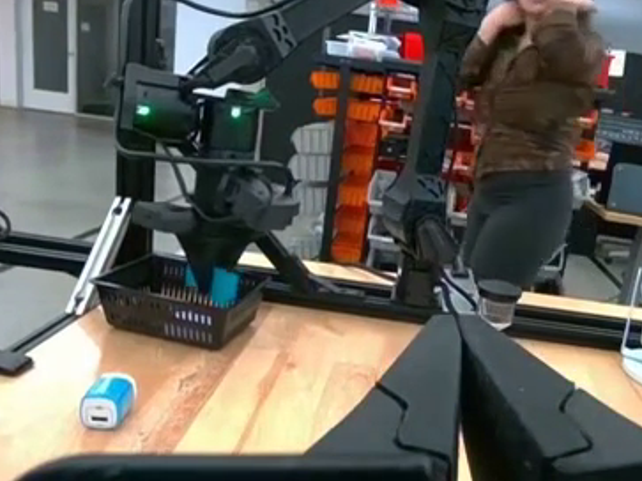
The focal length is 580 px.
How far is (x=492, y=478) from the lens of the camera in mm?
76

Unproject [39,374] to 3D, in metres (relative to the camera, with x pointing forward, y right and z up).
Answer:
(0.536, -0.243, -0.117)

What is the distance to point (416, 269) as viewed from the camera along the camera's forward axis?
28.03 inches

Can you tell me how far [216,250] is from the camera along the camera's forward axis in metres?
0.623

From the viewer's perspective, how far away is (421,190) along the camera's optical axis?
0.678 m

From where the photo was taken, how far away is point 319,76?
284.1 centimetres

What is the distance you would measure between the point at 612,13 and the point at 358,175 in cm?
294.5

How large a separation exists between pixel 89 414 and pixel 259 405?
0.132 m

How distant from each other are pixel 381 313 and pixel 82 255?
399mm

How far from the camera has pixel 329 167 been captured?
286.2 centimetres

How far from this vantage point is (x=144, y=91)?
0.559 metres

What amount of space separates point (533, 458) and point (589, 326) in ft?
2.361

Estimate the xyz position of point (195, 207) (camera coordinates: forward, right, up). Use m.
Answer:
(0.589, -0.122, 0.032)

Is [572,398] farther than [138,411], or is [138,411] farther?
[138,411]

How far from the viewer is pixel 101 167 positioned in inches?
165.66

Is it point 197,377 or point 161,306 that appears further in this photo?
point 161,306

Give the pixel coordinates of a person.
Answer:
(529,114)

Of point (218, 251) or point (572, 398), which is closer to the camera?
point (572, 398)
